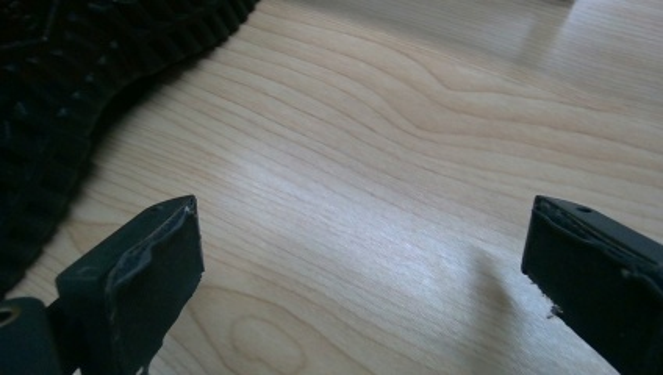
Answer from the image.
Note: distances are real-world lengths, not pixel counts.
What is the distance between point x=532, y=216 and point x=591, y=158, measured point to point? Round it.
about 6 cm
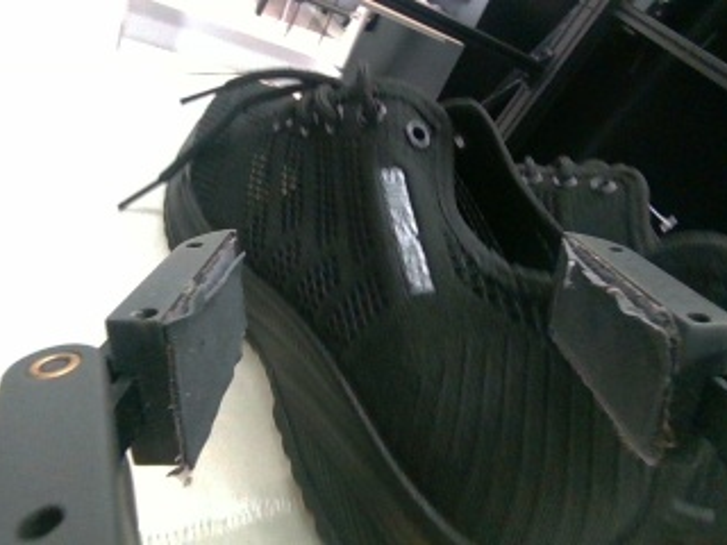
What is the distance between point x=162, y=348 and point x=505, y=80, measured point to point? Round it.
about 133 cm
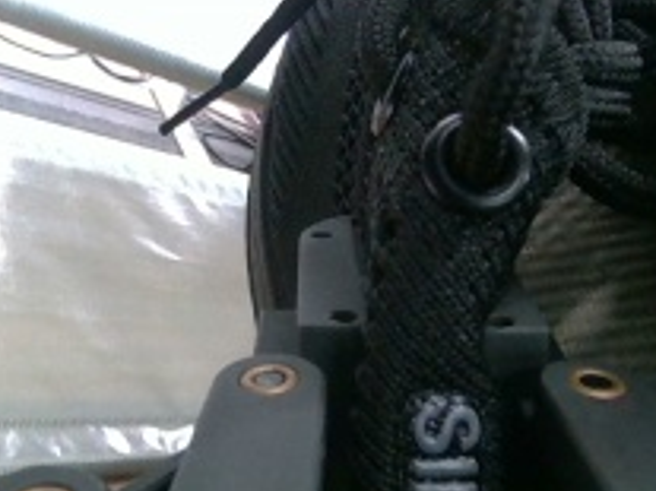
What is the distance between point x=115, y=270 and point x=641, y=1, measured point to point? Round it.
about 37 cm
